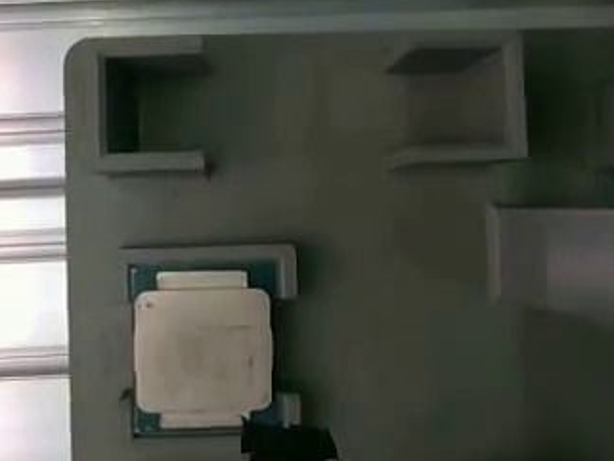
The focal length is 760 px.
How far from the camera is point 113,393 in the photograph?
9.80 inches

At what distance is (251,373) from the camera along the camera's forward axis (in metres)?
0.242

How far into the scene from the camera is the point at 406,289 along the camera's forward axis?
0.261 meters

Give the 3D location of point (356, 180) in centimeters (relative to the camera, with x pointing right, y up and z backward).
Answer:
(1.6, 1.7, -25.7)

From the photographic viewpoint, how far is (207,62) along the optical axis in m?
0.250

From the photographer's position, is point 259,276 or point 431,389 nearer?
point 259,276

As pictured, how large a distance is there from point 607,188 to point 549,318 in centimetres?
4.9

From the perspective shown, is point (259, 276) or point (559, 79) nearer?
point (259, 276)

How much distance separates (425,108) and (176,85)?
0.276 ft

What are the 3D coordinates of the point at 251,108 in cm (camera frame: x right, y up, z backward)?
(-1.9, 4.1, -25.2)

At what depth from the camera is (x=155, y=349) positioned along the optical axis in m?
0.237

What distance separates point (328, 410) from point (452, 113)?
0.353 ft

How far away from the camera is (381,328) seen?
0.854 feet

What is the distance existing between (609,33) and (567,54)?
0.056ft

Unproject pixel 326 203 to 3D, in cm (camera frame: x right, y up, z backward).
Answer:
(0.6, 0.9, -25.6)

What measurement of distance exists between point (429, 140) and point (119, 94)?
104mm

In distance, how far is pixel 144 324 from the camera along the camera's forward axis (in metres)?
0.237

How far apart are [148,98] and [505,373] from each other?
15.2cm

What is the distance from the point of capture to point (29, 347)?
252 millimetres

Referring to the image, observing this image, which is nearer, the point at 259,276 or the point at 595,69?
the point at 259,276

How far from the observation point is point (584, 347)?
26.9cm
